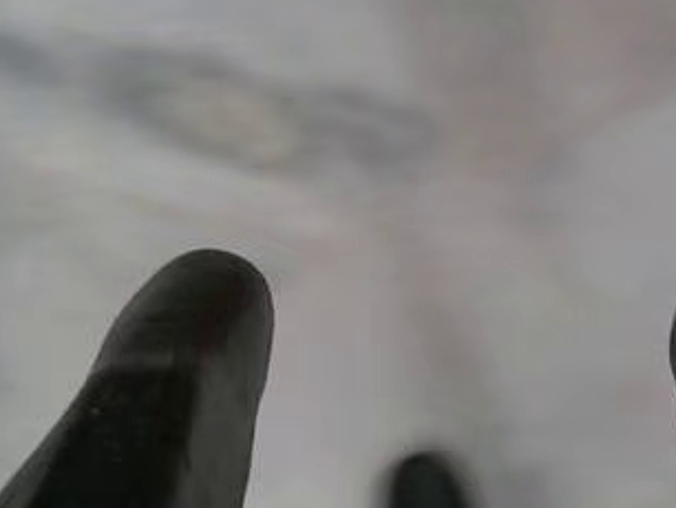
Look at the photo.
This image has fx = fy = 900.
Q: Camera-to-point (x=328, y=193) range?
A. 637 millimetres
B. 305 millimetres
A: A. 637 millimetres
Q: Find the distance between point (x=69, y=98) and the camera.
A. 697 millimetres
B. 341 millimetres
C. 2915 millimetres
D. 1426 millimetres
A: A. 697 millimetres
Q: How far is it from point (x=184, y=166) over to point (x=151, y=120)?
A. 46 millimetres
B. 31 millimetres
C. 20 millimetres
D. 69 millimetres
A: A. 46 millimetres
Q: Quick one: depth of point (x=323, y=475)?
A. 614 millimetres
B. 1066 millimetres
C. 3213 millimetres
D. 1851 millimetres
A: A. 614 millimetres
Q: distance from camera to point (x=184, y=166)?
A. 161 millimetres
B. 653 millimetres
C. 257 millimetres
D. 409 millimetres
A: B. 653 millimetres
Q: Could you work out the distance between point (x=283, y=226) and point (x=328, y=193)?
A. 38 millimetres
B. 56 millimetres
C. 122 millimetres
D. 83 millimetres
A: A. 38 millimetres
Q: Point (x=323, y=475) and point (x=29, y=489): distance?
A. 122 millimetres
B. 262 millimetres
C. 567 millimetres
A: C. 567 millimetres
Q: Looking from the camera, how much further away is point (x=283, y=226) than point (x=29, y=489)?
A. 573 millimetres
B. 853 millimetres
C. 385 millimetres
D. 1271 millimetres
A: A. 573 millimetres
